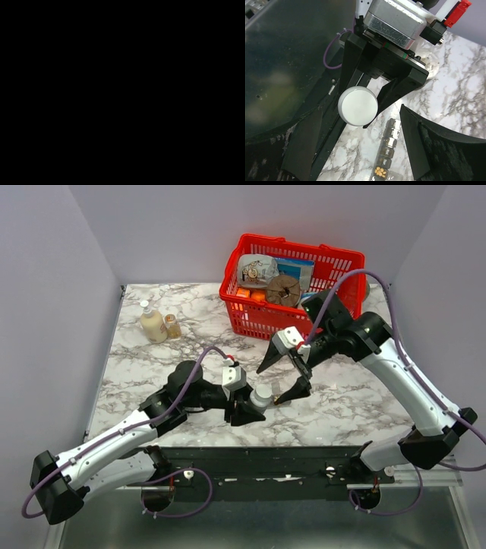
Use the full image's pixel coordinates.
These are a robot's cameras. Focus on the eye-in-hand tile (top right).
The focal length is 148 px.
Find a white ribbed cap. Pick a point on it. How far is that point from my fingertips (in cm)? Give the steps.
Where the fingertips would meet: pixel (360, 111), depth: about 14.9 cm
White ribbed cap: pixel (357, 106), depth: about 15.6 cm
Ahead = object depth - fingertip depth = 15.6 - 14.9 = 0.7 cm
Right of the fingertips: about -0.4 cm
Down from the fingertips: about -0.4 cm
Straight-line distance = sqrt(ahead^2 + right^2 + down^2) = sqrt(0.7^2 + (-0.4)^2 + (-0.4)^2) = 0.9 cm
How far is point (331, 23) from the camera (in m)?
0.600
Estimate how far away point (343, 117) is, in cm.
15.9
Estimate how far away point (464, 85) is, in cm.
54.7
